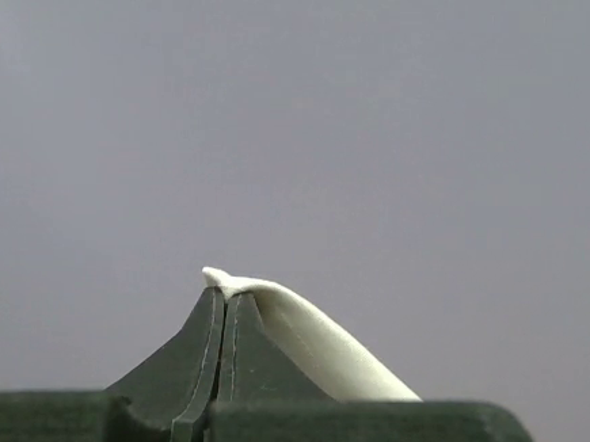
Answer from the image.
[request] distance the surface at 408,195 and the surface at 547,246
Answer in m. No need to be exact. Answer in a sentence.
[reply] Measured in 3D, the distance from the surface at 408,195 to the surface at 547,246 is 0.16 m.
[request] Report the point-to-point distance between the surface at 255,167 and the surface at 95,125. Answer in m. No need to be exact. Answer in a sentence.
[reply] The estimated distance from the surface at 95,125 to the surface at 255,167 is 0.18 m.
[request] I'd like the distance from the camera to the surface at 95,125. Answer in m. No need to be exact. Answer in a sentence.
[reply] The depth of the surface at 95,125 is 0.56 m.
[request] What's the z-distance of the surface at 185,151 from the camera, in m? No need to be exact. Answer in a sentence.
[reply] The distance from the camera to the surface at 185,151 comes out to 0.56 m.
